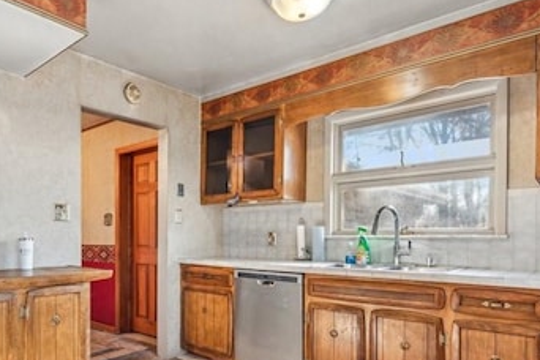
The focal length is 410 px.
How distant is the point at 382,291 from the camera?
2.69m

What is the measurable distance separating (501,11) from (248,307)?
2508 mm

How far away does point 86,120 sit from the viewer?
4448 millimetres

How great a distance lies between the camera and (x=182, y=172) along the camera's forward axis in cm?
391

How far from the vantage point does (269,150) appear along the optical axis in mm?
3775

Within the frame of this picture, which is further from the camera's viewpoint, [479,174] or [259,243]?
[259,243]

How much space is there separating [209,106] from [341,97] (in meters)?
1.38

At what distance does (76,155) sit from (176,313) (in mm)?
1697

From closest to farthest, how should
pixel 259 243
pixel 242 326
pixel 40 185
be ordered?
pixel 40 185 < pixel 242 326 < pixel 259 243

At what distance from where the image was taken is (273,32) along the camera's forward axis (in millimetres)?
3081

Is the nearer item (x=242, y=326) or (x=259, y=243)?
(x=242, y=326)

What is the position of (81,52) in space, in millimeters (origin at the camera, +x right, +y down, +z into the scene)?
(-1459, -964, 3100)

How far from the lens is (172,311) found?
142 inches

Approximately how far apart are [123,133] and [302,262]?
8.33 ft

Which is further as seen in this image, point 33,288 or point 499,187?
point 499,187

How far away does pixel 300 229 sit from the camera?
3699 millimetres

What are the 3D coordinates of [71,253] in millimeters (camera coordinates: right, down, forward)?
(-1491, 546, 2822)

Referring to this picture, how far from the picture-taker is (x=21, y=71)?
8.64 feet

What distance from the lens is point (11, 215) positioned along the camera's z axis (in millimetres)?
2509

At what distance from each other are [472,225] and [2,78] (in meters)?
3.34

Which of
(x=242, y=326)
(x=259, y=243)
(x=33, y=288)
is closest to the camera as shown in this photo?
(x=33, y=288)

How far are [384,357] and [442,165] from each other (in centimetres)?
144

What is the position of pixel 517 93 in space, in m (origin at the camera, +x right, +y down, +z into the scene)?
(1.51, -0.50, 3.06)
